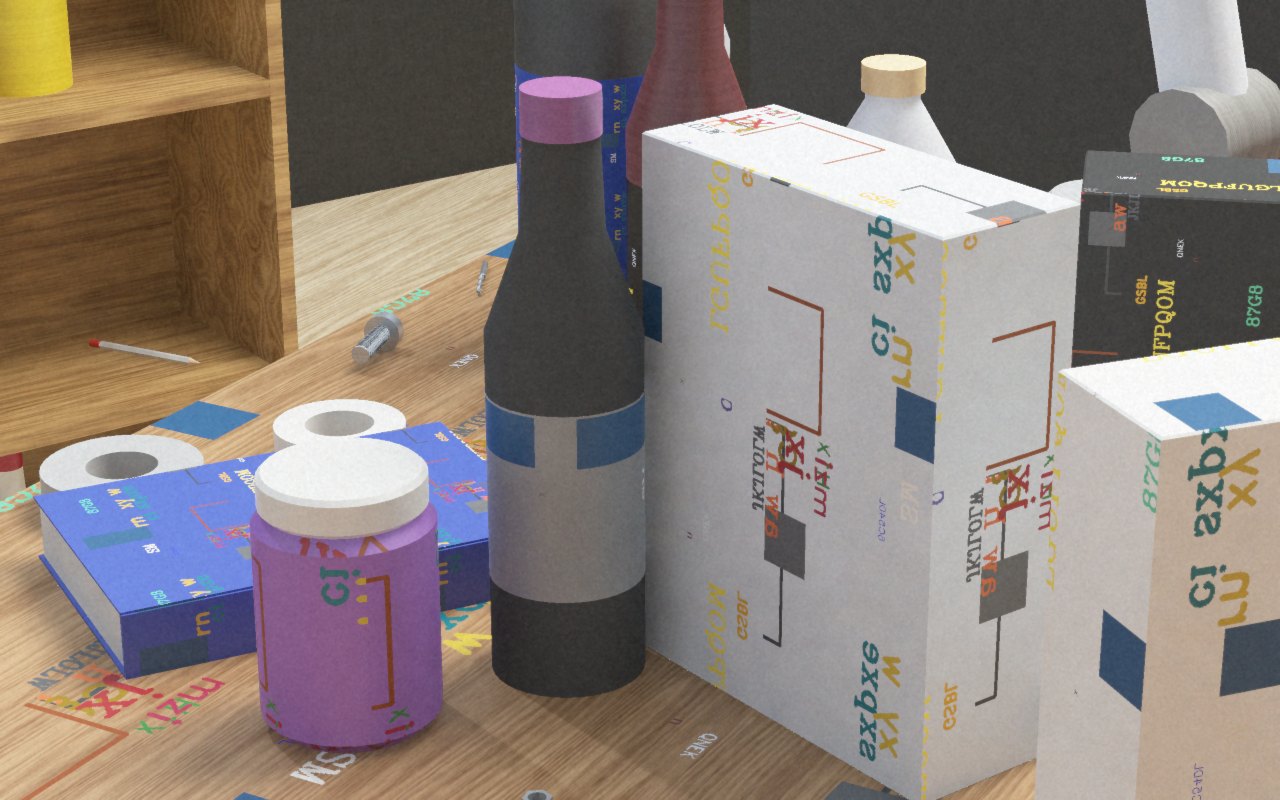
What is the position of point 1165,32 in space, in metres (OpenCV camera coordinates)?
(0.254, -0.178, 1.311)

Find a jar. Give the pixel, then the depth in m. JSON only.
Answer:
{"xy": [346, 594], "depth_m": 0.962}

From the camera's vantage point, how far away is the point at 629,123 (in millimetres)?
1261

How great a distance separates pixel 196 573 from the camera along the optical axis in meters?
1.07

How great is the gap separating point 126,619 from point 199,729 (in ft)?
0.19

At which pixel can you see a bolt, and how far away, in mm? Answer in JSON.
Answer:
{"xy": [378, 336], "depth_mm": 1369}

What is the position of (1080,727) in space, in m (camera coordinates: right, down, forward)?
(0.134, 0.099, 0.823)

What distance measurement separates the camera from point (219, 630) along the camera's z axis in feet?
3.47

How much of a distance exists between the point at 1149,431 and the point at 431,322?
71.3 centimetres

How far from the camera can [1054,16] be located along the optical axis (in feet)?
5.53

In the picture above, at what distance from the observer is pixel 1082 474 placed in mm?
801

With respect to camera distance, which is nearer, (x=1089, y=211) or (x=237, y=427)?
(x=1089, y=211)

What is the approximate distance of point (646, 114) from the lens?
1248 millimetres

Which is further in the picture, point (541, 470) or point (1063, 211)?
point (541, 470)

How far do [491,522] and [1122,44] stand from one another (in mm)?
781

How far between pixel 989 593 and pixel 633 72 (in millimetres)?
445

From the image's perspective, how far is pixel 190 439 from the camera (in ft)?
4.18

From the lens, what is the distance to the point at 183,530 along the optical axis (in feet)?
3.64

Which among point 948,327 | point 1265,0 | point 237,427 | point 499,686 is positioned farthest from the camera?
point 1265,0
